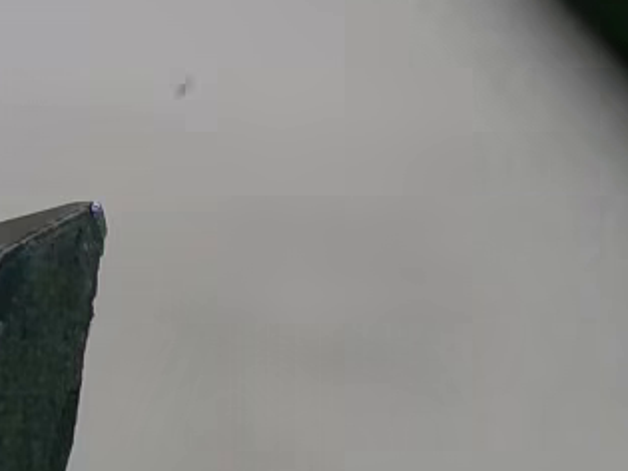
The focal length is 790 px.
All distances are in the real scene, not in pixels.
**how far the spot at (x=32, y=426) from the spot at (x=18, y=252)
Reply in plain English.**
1.6 centimeters or so.

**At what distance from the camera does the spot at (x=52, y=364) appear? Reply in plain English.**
It's about 8.0 centimeters away.

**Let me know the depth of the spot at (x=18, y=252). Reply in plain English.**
That's 7.3 centimeters.

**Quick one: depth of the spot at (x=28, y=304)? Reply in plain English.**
Around 7.4 centimeters.

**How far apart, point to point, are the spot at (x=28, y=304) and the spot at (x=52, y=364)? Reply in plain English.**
roughly 0.9 centimeters

